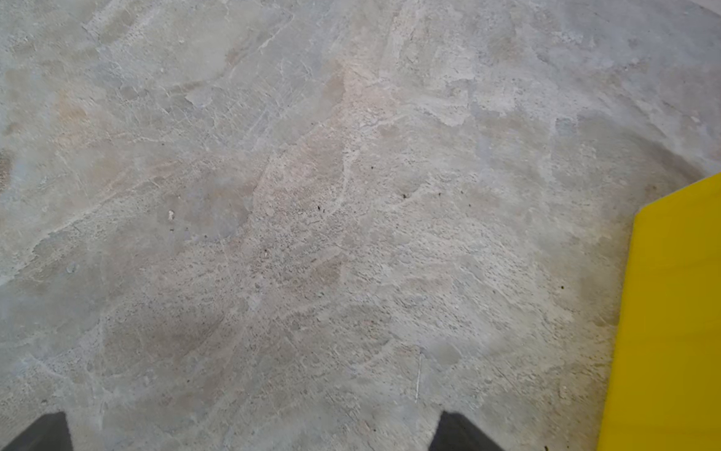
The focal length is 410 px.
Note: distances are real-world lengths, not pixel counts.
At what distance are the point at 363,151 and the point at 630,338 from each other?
181 millimetres

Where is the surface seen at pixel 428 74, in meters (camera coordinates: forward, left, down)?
(0.319, -0.047, -0.106)

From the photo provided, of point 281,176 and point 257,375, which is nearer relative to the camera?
point 257,375

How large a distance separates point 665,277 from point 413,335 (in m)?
0.153

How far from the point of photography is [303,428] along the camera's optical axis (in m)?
0.205

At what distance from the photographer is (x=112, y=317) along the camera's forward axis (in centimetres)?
18.2

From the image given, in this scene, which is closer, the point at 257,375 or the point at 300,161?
the point at 257,375

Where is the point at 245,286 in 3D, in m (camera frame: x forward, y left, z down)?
(0.213, 0.061, 0.030)

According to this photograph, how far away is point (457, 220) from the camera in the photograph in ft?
0.924

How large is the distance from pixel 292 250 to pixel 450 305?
9.5 cm

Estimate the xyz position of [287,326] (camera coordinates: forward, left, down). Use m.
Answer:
(0.216, 0.039, 0.048)

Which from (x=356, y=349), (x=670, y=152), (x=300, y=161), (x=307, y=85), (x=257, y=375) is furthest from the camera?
(x=670, y=152)

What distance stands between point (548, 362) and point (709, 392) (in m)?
0.062

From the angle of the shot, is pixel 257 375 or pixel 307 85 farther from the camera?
pixel 307 85

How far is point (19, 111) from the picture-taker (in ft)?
0.622

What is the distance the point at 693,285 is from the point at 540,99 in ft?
0.490

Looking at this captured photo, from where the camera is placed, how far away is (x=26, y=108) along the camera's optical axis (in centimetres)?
19.1

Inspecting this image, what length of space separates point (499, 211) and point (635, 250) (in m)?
0.092

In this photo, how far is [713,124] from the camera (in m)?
0.426

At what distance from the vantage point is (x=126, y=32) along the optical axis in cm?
23.1

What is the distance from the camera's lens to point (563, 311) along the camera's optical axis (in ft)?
0.952

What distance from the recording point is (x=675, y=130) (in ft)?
1.320

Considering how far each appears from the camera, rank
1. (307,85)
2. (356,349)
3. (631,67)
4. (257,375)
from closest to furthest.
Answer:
(257,375)
(356,349)
(307,85)
(631,67)
